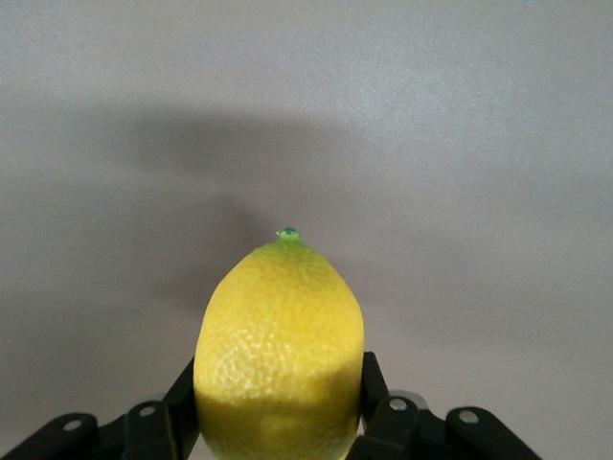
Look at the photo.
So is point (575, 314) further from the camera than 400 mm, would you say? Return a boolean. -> False
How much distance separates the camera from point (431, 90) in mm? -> The image puts point (431, 90) at a depth of 214 mm.
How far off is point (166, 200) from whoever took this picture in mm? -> In this image, the depth of point (166, 200) is roughly 237 mm.
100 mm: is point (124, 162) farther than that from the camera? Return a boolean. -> True
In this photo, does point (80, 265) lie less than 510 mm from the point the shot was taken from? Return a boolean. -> True
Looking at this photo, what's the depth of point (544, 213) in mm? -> Measured from the camera, point (544, 213) is 234 mm away.
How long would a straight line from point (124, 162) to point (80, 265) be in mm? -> The real-world distance between point (124, 162) and point (80, 265) is approximately 81 mm.
